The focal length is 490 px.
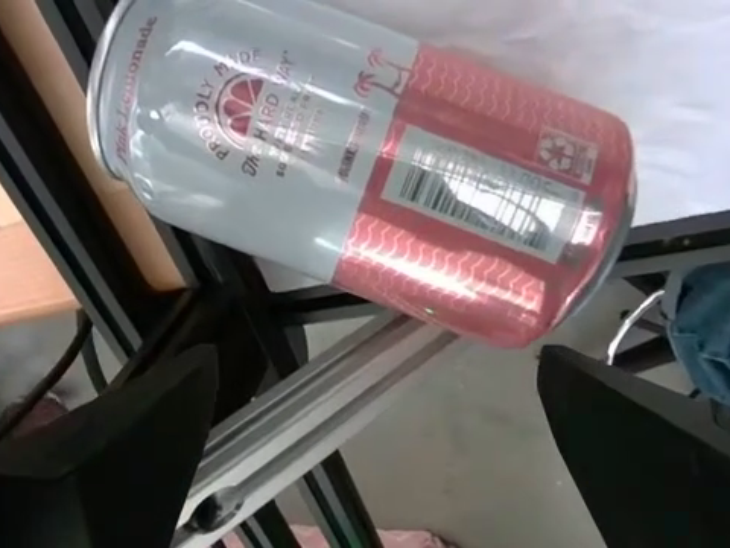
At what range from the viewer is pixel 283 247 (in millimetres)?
116

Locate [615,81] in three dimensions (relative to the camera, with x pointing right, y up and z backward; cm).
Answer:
(7.2, 5.6, -14.8)

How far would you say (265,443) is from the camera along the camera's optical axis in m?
0.135

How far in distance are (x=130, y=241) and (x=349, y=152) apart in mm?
129

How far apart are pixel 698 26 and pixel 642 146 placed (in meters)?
0.033

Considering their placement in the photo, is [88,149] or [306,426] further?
[88,149]

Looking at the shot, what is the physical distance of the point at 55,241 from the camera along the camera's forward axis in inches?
7.26

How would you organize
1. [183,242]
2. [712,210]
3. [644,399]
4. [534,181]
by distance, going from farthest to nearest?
1. [183,242]
2. [712,210]
3. [534,181]
4. [644,399]

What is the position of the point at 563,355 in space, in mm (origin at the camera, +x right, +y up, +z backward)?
(39, -16, -100)

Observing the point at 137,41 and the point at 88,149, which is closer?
the point at 137,41

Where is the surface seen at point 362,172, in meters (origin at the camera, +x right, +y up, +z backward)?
(-0.001, 0.022, -0.107)

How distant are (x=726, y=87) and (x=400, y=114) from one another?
0.336 ft

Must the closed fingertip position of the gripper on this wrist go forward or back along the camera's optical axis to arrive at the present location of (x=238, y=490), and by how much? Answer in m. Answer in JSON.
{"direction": "forward", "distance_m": 0.023}

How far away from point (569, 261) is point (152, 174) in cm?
9.5

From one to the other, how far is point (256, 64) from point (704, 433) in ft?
0.339

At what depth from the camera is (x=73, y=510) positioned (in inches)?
2.19

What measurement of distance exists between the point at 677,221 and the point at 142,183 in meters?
0.163

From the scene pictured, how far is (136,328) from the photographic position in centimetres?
19.7

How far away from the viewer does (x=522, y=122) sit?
10.5cm

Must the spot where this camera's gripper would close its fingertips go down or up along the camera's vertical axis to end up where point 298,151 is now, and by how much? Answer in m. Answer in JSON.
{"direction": "up", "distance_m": 0.047}

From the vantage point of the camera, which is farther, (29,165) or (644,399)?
(29,165)

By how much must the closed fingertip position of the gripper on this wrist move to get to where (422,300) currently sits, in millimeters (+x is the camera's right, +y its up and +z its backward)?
(11, 14, -7)

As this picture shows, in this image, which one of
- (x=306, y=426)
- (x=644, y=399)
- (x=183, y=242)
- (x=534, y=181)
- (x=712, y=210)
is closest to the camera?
(x=644, y=399)

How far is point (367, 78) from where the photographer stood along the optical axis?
0.347ft

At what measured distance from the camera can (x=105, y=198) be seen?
187 millimetres

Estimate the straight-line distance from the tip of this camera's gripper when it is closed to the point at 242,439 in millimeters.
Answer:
55

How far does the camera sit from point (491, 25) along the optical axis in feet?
0.478
